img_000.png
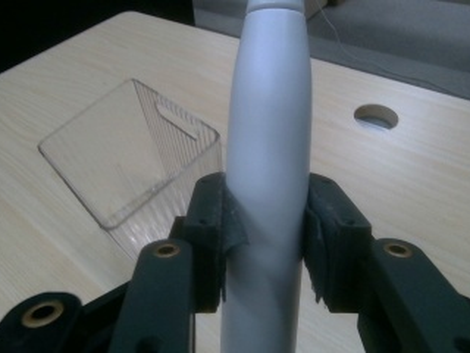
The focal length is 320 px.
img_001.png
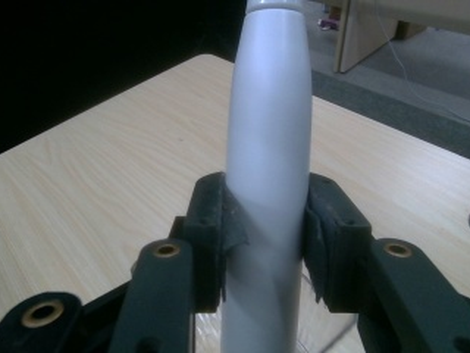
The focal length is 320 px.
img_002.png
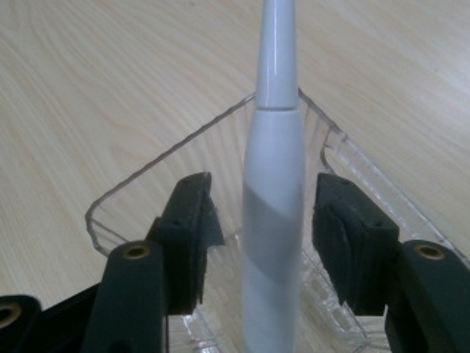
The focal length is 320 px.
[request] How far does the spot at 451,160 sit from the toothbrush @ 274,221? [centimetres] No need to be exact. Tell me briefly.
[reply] approx 20 centimeters
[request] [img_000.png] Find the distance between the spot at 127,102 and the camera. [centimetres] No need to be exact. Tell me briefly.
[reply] The depth is 26 centimeters.
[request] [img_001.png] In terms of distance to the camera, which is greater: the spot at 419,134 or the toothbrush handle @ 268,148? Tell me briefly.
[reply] Probably the spot at 419,134.
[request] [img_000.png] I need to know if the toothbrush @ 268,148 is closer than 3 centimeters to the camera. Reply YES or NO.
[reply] NO
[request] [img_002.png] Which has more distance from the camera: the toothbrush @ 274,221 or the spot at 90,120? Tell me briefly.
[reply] Farther: the spot at 90,120
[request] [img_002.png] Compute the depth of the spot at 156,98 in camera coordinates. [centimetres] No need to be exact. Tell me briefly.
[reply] Estimated at 27 centimeters.
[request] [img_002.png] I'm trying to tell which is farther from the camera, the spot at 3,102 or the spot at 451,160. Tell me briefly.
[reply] I'd go with the spot at 3,102.
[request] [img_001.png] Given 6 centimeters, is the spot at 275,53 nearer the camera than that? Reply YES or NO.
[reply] NO
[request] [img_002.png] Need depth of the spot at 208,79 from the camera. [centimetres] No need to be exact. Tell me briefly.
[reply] About 28 centimeters.
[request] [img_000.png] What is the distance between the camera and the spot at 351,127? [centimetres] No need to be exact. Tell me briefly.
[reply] The camera is 37 centimeters from the spot at 351,127.
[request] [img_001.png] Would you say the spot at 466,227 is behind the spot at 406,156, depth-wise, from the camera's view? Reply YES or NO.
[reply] NO
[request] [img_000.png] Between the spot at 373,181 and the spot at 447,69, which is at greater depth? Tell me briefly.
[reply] The spot at 447,69, by depth.
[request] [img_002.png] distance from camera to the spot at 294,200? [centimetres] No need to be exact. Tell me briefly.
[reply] The camera is 9 centimeters from the spot at 294,200.
